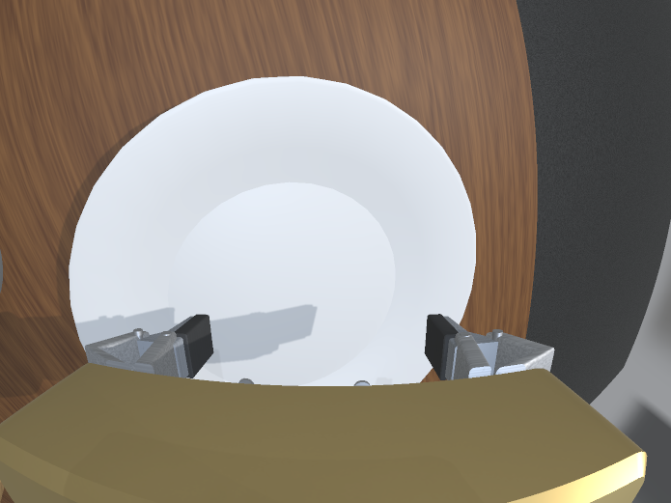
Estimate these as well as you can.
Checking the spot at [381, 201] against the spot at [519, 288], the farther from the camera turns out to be the spot at [519, 288].
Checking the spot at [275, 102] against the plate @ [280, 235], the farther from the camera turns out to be the plate @ [280, 235].
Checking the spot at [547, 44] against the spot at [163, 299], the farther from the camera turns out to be the spot at [547, 44].
